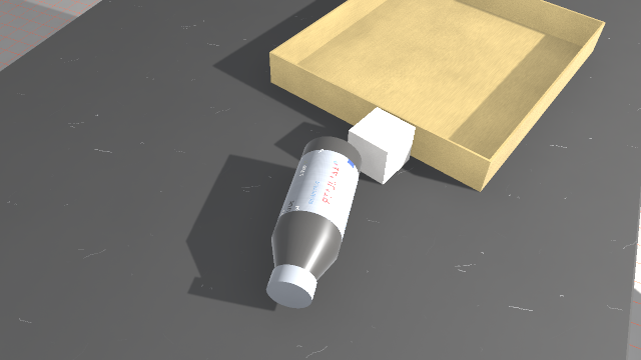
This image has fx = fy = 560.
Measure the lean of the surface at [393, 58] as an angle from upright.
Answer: 90 deg.
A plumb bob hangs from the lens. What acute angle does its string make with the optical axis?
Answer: 43 deg.
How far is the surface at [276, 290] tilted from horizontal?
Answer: 90 deg.
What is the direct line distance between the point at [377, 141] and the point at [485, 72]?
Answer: 19cm.
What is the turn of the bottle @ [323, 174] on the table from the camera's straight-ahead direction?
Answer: 12 deg.
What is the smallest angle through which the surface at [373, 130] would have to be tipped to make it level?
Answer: 0 deg.
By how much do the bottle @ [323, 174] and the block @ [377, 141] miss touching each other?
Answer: 1cm.
